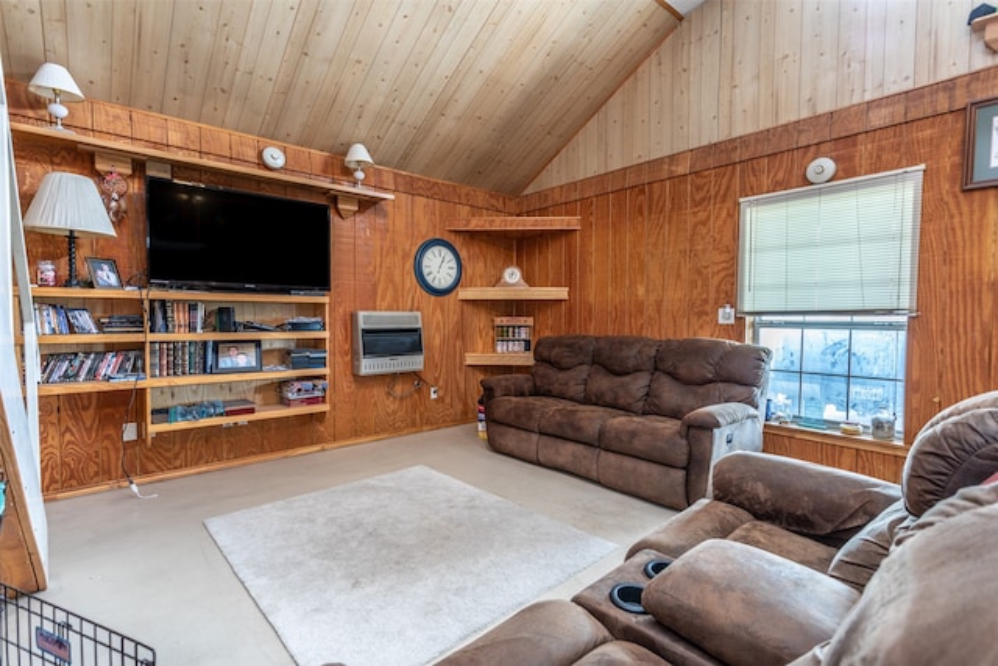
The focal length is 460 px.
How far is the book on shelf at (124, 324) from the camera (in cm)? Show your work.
Endpoints: (98, 323), (144, 323)
Actual span: about 31.0 cm
Span in the image = 144 - 98 = 46 px
Distance from the camera = focal length * actual span / span in the image = 460 * 31.0 / 46 = 310.0 cm
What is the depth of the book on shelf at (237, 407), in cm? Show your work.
Endpoints: (223, 408), (255, 405)
Actual span: about 24.9 cm
Span in the image = sqrt((255 - 223)^2 + (408 - 405)^2) = 32 px
Distance from the camera = focal length * actual span / span in the image = 460 * 24.9 / 32 = 357.9 cm
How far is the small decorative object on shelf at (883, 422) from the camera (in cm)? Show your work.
Endpoints: (883, 407), (883, 441)
Actual span: about 22.3 cm
Span in the image = 441 - 407 = 34 px
Distance from the camera = focal length * actual span / span in the image = 460 * 22.3 / 34 = 301.7 cm
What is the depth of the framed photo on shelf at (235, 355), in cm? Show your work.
Endpoints: (214, 357), (261, 357)
Actual span: about 36.1 cm
Span in the image = 261 - 214 = 47 px
Distance from the camera = focal length * actual span / span in the image = 460 * 36.1 / 47 = 353.3 cm
